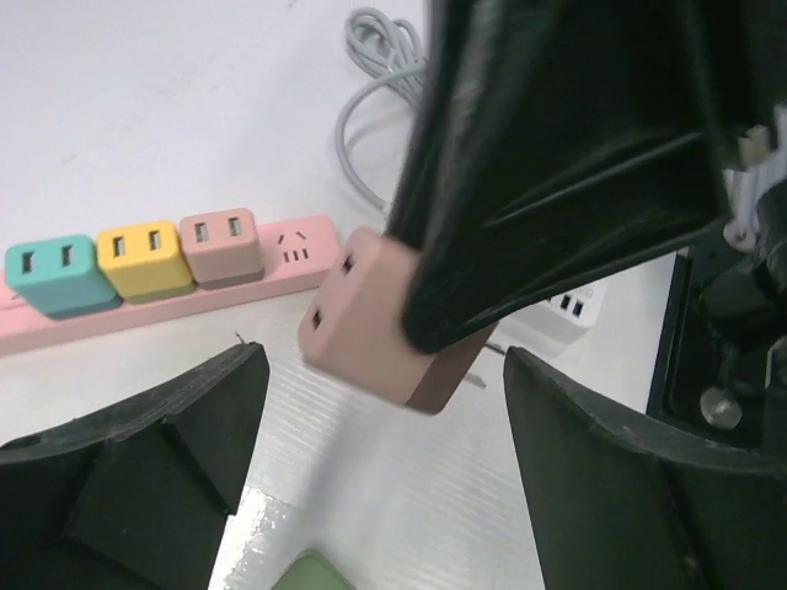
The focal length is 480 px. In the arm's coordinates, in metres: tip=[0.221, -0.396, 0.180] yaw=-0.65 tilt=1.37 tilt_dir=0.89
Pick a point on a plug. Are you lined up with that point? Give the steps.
Plug: pixel (363, 331)
Spot straight below the gripper: (384, 351)
Gap right in the picture ≈ -0.008 m
Gap up in the picture ≈ -0.006 m (as if seen from straight overhead; perspective puts the point's pixel above the landing spot)
Picture right, in the arm's axes = (cos(yaw), sin(yaw)) = (cos(-0.65), sin(-0.65)) = (0.796, -0.605)
Picture up, in the arm's axes = (-sin(yaw), cos(yaw)) = (0.605, 0.796)
Move = gap right · picture right + gap up · picture up = -0.008 · (0.796, -0.605) + (-0.006) · (0.605, 0.796) = (-0.010, 0.000) m
Target = tip + move = (0.221, -0.396) + (-0.010, 0.000) = (0.211, -0.396) m
Length of the move = √((-0.010)² + 0.000²) = 0.010 m
Lined up (within 0.02 m)? 0.010 < 0.02, so yes
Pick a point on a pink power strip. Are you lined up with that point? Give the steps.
Pink power strip: pixel (186, 307)
Spot straight below the gripper: (384, 351)
Gap right in the picture ≈ -0.109 m
Gap up in the picture ≈ 0.078 m
Picture right, in the arm's axes = (cos(yaw), sin(yaw)) = (cos(-0.65), sin(-0.65)) = (0.796, -0.605)
Picture up, in the arm's axes = (-sin(yaw), cos(yaw)) = (0.605, 0.796)
Move = gap right · picture right + gap up · picture up = -0.109 · (0.796, -0.605) + 0.078 · (0.605, 0.796) = (-0.040, 0.128) m
Target = tip + move = (0.221, -0.396) + (-0.040, 0.128) = (0.181, -0.268) m
Length of the move = √((-0.040)² + 0.128²) = 0.134 m
Lined up (within 0.02 m)? 0.134 ≥ 0.02, so no
